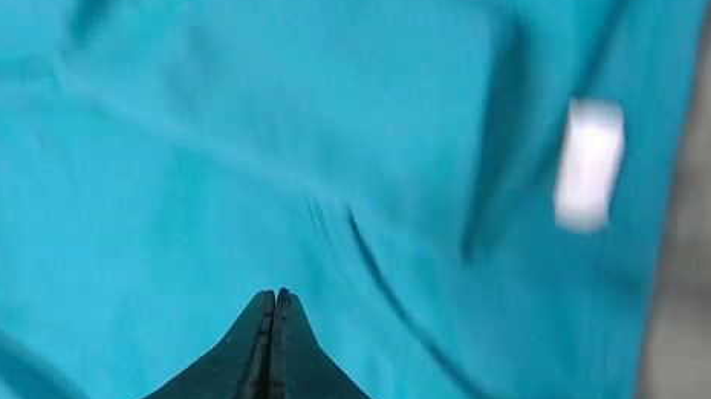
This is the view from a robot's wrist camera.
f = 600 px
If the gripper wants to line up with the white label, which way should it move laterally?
Right

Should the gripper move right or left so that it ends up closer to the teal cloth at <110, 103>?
Left

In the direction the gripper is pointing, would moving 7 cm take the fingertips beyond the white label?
Yes

